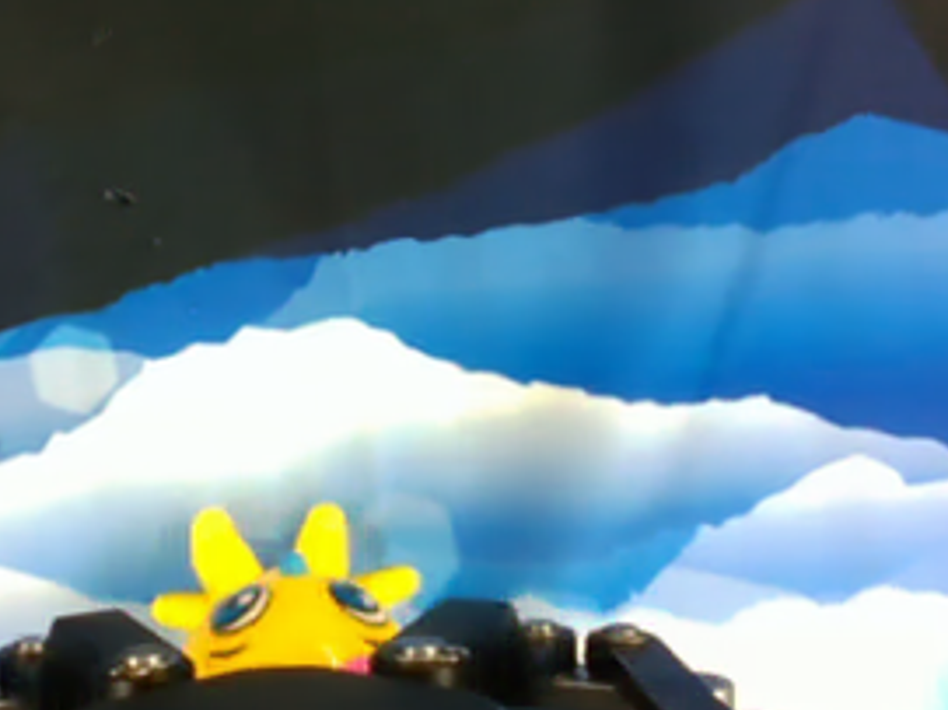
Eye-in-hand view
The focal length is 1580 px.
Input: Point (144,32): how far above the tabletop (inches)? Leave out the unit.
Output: 0.0
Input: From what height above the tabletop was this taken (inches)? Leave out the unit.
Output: 13.6
